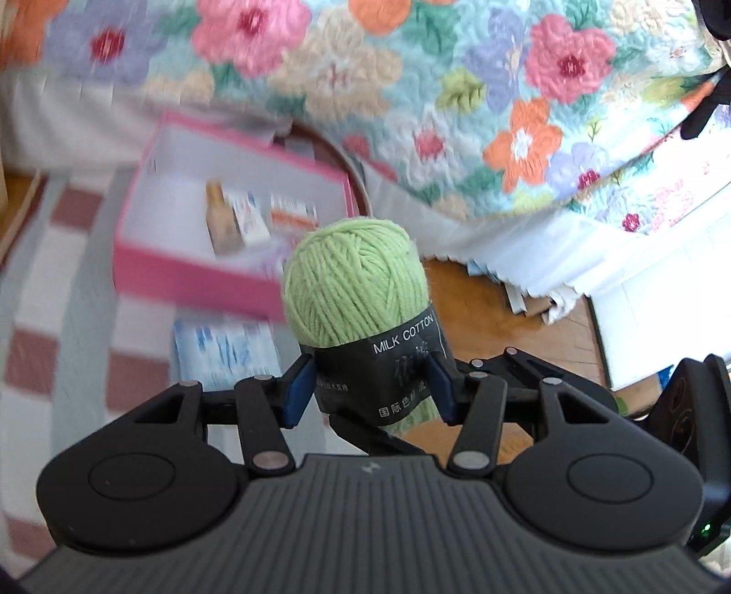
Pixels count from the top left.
What depth would a depth sensor at the camera report for the point at [550, 98], in cm?
Answer: 41.9
How far away does the point at [309, 365] sit from the point where this was shot, in cm?
Answer: 13.2
Say how far the point at [608, 244] is from the point at [561, 253]. Report lengths in cm.
Answer: 11.2
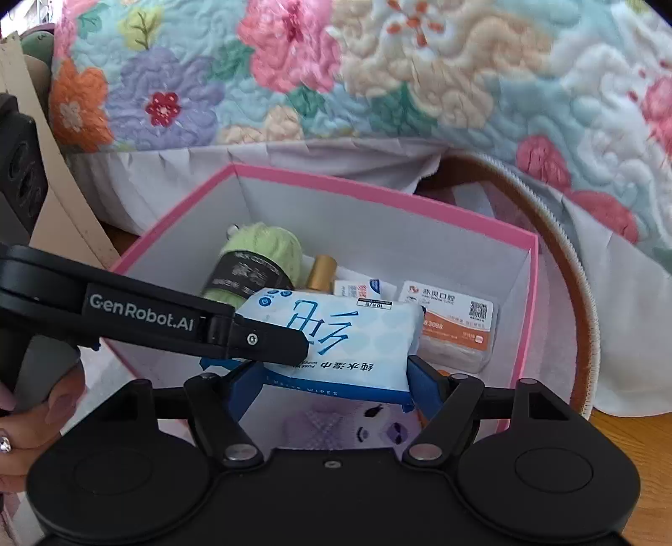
What depth would a depth sensor at the camera report for the point at [508, 237], in cm?
Answer: 18.9
How far away does the point at [310, 162] sit from the point where this was shot, in cm?
Answer: 30.9
Say how far the point at [111, 369] is from the point at [487, 311]. Report lengths in cm.
Answer: 37.1
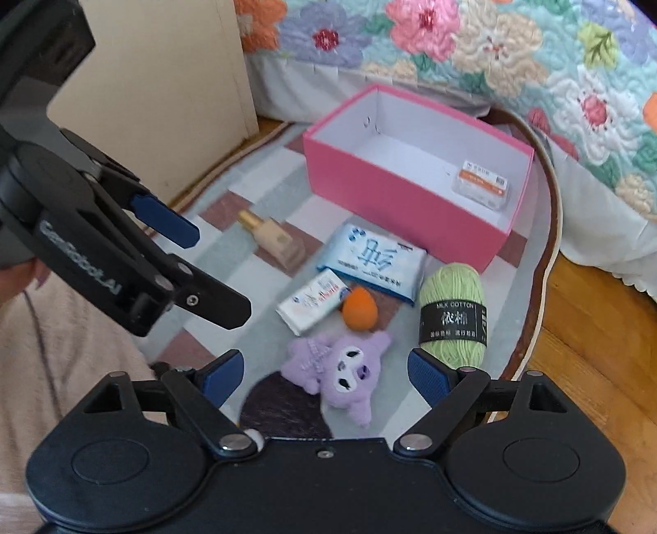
What depth would a depth sensor at the camera report for the point at [184, 524], in cm?
Answer: 3.4
How far away does the point at [467, 145] sit from the point where this was shot, in cm?
Answer: 41.6
Say how far the point at [286, 51] is from the point at [391, 312]. Report lengths in cm.
Answer: 48.8
